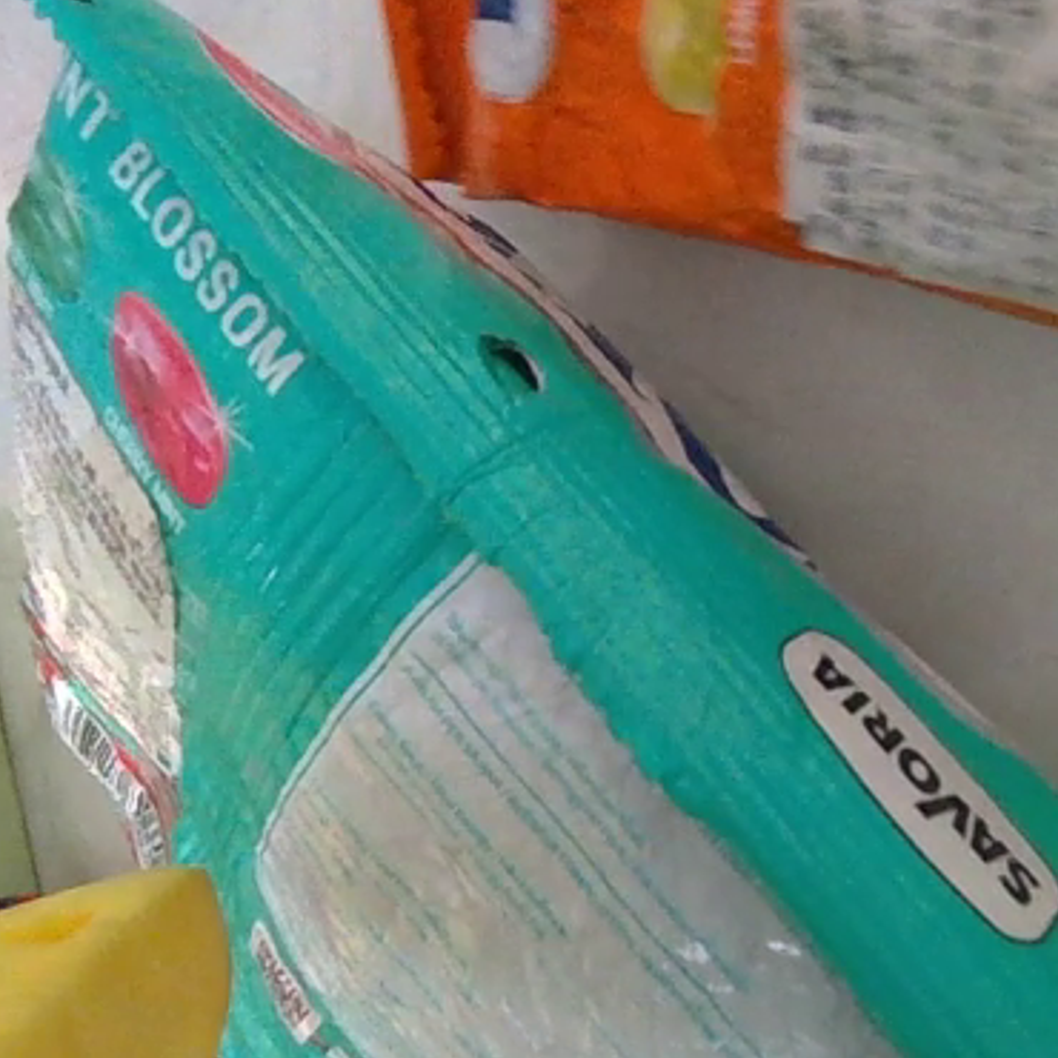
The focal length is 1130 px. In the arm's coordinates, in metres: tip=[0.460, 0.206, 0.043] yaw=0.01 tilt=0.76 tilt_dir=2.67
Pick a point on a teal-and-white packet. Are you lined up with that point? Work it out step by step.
Teal-and-white packet: at (607, 784)
Where the gripper would land if lowered vertically: (667, 924)
Offset right in the picture ~ 0.010 m, after correcting for the viewing angle (in raw pixels, the point is left of the landing spot)
Offset up in the picture ~ 0.021 m
Picture right, in the arm's axes = (cos(yaw), sin(yaw)) = (cos(0.01), sin(0.01)) = (1.000, 0.010)
Picture up, in the arm's axes = (-sin(yaw), cos(yaw)) = (-0.010, 1.000)
Move = offset right * picture right + offset up * picture up = 0.010 * (1.000, 0.010) + 0.021 * (-0.010, 1.000) = (0.010, 0.021) m
New position = tip + move = (0.460, 0.206) + (0.010, 0.021) = (0.470, 0.227) m
Length of the move = sqrt(0.010**2 + 0.021**2) = 0.023 m
Lined up (within 0.02 m)? 0.023 >= 0.02, so no
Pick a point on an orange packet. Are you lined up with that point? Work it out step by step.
Orange packet: at (607, 12)
Where the gripper would land if lowered vertically: (667, 924)
Offset right in the picture ~ -0.010 m
Offset up in the picture ~ 0.075 m
Picture right, in the arm's axes = (cos(yaw), sin(yaw)) = (cos(0.01), sin(0.01)) = (1.000, 0.010)
Picture up, in the arm's axes = (-sin(yaw), cos(yaw)) = (-0.010, 1.000)
Move = offset right * picture right + offset up * picture up = -0.010 * (1.000, 0.010) + 0.075 * (-0.010, 1.000) = (-0.011, 0.075) m
New position = tip + move = (0.460, 0.206) + (-0.011, 0.075) = (0.449, 0.281) m
Length of the move = sqrt((-0.011)**2 + 0.075**2) = 0.076 m
Lined up (within 0.02 m)? 0.076 >= 0.02, so no
